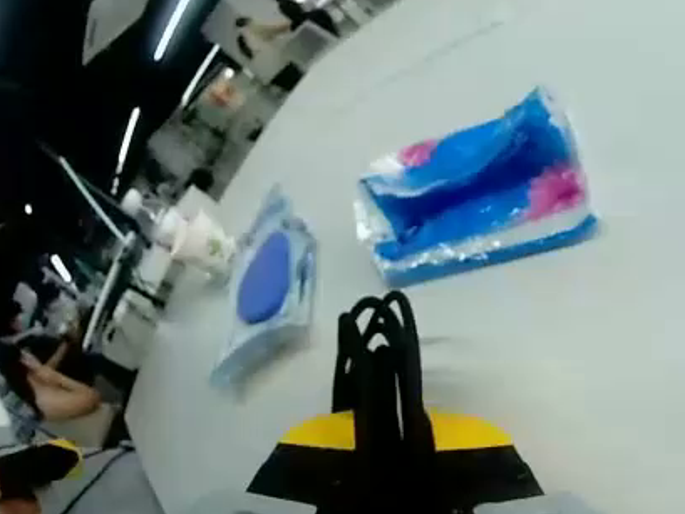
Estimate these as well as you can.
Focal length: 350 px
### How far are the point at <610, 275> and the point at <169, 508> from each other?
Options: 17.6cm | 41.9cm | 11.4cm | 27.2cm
41.9cm

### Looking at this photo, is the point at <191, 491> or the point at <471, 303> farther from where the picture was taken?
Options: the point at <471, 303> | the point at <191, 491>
the point at <191, 491>

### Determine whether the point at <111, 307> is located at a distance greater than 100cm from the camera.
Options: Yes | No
No

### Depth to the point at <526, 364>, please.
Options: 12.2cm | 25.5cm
12.2cm

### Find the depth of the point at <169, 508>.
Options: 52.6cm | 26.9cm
26.9cm

